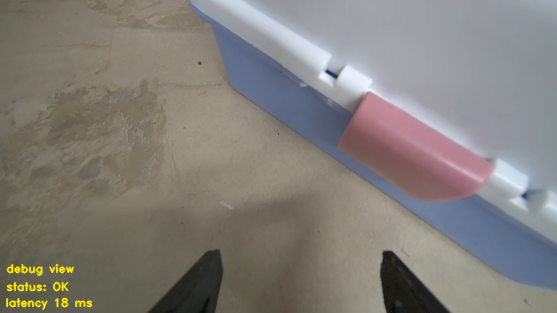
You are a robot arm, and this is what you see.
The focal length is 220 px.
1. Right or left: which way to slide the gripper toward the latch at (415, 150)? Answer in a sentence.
It's right for the latch at (415, 150).
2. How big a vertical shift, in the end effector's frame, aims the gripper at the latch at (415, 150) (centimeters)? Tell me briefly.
Should be 5 centimetres up.
